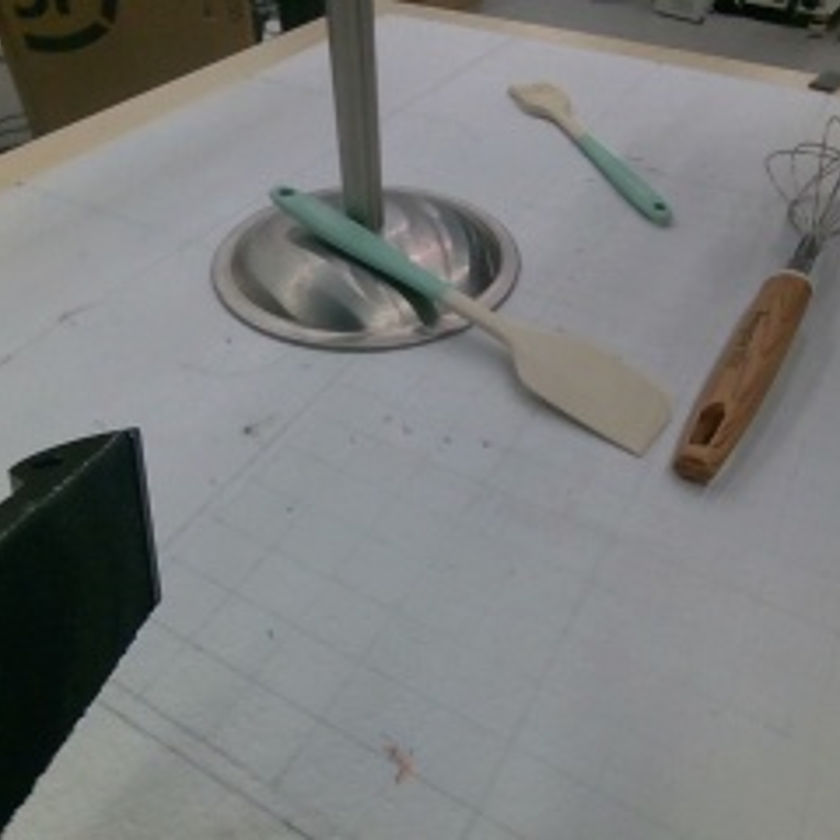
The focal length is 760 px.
Looking at the picture, what's the actual width of the handle at pixel (754, 358) in metres? -> 0.020
Which has the lower depth value, the handle at pixel (754, 358) or the whisk? -> handle
How far away from the viewer does the teal-handled spatula at pixel (579, 376) sit in metres? -> 0.304
